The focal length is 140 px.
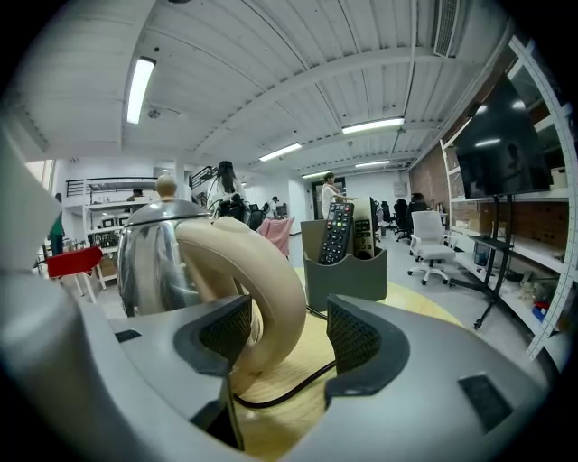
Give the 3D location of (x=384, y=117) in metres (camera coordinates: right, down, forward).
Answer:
(2.139, -2.418, 2.095)

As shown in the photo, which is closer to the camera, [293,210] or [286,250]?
[286,250]

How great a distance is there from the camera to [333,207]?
26.3 cm

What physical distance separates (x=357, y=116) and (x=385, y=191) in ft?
10.17

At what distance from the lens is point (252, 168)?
4679mm

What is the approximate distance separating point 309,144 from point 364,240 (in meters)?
4.07

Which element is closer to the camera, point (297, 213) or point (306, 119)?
point (306, 119)

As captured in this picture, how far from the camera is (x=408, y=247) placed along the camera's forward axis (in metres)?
2.40

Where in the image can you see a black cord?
(293, 392)

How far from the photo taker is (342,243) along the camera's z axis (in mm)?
240

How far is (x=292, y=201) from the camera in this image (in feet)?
15.88

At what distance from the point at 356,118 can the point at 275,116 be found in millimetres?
1740

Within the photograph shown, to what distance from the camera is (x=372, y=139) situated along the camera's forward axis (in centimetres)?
309.3

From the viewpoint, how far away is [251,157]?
412.9 cm

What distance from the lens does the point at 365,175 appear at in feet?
14.64

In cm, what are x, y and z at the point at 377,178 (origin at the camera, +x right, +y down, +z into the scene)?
(337.1, -184.2, 430.1)

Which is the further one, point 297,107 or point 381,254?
point 297,107

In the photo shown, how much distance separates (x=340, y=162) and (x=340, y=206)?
5336 mm
